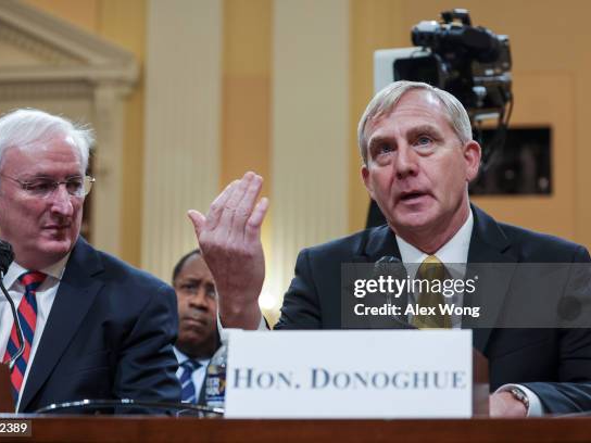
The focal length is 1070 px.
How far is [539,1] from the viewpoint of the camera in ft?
25.3

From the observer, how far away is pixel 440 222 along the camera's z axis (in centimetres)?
236

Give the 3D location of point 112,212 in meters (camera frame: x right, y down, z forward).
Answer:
(-1.33, -0.07, 7.76)

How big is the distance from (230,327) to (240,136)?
18.8 feet

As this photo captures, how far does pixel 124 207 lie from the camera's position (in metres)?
7.82

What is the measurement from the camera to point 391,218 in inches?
92.9

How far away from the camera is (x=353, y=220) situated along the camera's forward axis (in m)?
7.58

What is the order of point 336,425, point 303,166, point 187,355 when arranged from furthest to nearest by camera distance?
point 303,166 → point 187,355 → point 336,425

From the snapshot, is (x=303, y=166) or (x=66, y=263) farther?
(x=303, y=166)

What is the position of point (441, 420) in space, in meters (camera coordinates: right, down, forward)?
(0.18, 0.24, 1.32)

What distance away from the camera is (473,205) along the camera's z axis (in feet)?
8.25

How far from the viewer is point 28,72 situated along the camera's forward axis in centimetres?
790

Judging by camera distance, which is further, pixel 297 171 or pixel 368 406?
pixel 297 171

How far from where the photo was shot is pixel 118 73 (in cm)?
781

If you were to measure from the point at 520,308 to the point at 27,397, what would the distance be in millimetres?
1115

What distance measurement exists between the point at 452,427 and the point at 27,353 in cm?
147

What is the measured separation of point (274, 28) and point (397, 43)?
90 centimetres

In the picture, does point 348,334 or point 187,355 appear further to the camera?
point 187,355

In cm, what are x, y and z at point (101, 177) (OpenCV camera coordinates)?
(-141, -32, 781)

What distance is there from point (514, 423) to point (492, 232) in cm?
114

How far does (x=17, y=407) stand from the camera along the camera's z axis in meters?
2.42

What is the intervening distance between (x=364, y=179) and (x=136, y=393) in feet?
2.38

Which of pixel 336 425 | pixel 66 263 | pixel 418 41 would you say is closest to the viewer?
pixel 336 425
